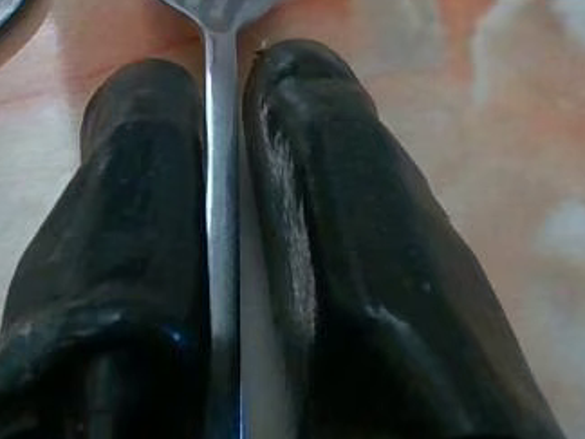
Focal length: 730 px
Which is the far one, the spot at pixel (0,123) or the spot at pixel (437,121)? The spot at pixel (437,121).
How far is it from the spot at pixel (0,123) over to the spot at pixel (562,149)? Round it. 10 centimetres.
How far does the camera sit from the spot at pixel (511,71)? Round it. 14 centimetres.
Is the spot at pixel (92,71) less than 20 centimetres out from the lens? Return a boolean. True
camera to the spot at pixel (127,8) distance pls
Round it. 12 centimetres.
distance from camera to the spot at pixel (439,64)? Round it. 14 centimetres.
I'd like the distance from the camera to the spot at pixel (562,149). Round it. 13 centimetres.
